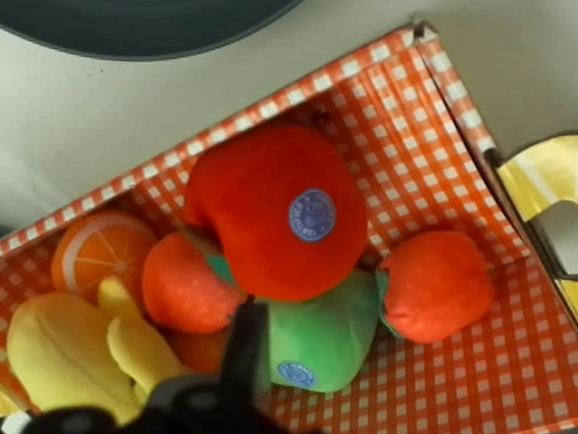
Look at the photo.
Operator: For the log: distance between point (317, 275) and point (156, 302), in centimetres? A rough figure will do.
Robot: 9 centimetres
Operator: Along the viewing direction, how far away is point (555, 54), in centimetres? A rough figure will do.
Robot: 31 centimetres
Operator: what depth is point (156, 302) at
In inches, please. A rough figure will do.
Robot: 14 inches
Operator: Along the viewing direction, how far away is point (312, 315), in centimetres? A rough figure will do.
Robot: 34 centimetres
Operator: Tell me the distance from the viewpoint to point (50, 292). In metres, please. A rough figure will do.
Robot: 0.35 metres
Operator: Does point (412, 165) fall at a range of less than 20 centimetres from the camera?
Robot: no
